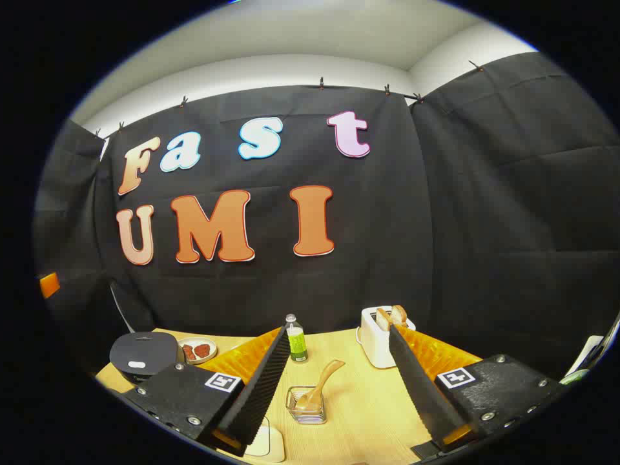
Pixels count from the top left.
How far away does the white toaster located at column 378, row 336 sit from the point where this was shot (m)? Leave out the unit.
0.464
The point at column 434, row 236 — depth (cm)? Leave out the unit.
82.5
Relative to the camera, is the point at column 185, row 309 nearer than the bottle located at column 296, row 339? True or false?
False.
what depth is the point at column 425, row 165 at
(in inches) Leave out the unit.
33.8
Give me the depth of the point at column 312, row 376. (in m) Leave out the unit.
0.489
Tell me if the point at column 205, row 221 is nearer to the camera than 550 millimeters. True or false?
False.
